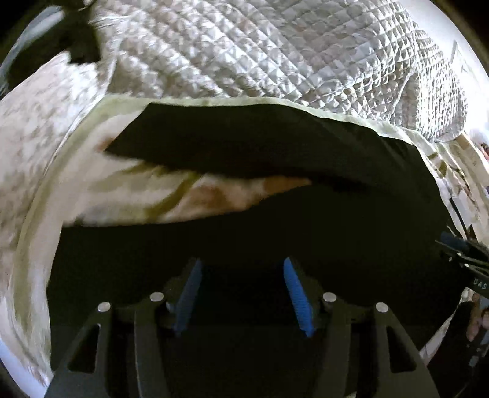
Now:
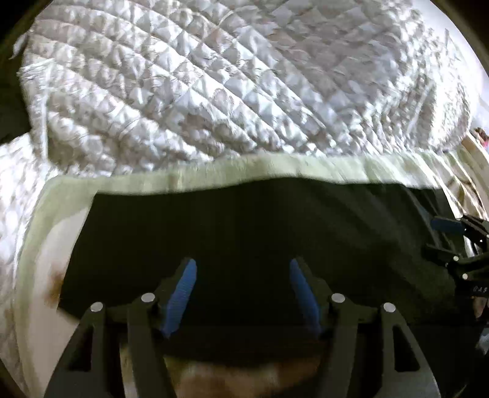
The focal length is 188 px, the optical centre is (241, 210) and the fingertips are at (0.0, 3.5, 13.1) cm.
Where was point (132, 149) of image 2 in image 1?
[177, 84]
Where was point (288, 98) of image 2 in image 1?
[289, 67]
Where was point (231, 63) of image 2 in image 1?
[252, 41]
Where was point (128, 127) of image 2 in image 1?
[180, 69]
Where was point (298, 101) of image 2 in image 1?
[295, 69]
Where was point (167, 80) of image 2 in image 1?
[211, 45]
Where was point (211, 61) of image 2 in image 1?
[240, 38]
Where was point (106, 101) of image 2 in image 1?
[167, 50]
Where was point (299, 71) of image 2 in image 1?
[297, 50]
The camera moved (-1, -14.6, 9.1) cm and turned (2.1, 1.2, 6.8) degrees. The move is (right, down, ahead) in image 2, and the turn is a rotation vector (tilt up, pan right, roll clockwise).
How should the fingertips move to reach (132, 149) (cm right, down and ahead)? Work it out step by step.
In image 1: (177, 84)
Lens distortion: too large to triangulate
Depth by eye ≈ 23.0 cm
Right of the camera ≈ -15.9 cm
Down from the camera ≈ -8.8 cm
From the fingertips = (right, down, depth) − fingertips = (-15.9, -8.8, 23.0) − (0.0, 3.5, 13.1) = (-15.9, -12.3, 9.9) cm
Would closing now pinch that exact spot? no
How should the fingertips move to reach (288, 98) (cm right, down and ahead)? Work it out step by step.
In image 1: (289, 67)
Lens distortion: too large to triangulate
Depth by eye ≈ 23.8 cm
Right of the camera ≈ 7.1 cm
Down from the camera ≈ -16.6 cm
From the fingertips = (right, down, depth) − fingertips = (7.1, -16.6, 23.8) − (0.0, 3.5, 13.1) = (7.1, -20.1, 10.7) cm
Would closing now pinch that exact spot? no
